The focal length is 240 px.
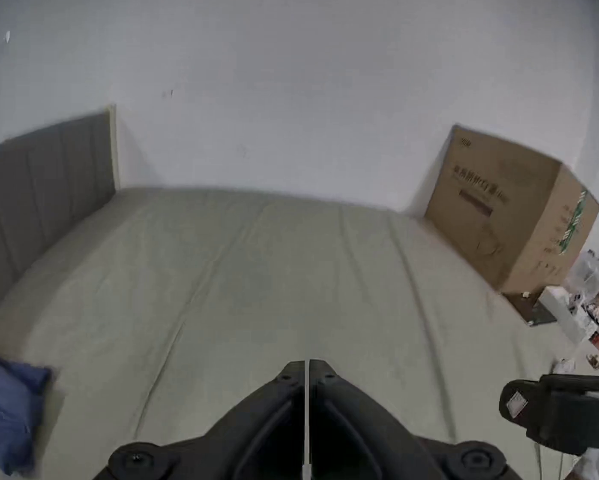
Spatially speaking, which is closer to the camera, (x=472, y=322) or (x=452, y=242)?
(x=472, y=322)

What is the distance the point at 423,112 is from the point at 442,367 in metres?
1.010

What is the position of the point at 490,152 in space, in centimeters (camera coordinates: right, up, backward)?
(73.7, 36.1, -72.4)

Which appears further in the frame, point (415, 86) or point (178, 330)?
point (415, 86)

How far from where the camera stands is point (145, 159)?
0.913 meters

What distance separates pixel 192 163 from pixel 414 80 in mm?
1011

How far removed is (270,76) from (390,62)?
1.600ft

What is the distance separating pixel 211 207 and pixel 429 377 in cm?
81.9

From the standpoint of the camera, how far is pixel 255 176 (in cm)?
101.5

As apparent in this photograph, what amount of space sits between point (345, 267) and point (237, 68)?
83.7cm

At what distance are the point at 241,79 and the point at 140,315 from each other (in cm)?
87.6

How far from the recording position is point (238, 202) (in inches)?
35.65

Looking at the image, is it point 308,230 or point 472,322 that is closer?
point 472,322

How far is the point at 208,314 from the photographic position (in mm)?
425

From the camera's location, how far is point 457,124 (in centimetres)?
92.9

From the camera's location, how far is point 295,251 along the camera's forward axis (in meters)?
0.659

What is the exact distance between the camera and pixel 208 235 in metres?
0.668

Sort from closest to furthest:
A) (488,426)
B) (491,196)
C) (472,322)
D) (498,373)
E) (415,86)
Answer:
1. (488,426)
2. (498,373)
3. (472,322)
4. (491,196)
5. (415,86)

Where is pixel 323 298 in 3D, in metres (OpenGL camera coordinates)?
(0.052, -0.126, -0.511)

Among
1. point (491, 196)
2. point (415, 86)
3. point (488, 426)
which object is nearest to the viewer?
point (488, 426)

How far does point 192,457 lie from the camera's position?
0.139ft

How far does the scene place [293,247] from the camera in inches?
26.62

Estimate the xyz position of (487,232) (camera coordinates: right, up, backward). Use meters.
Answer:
(0.698, 0.043, -0.733)
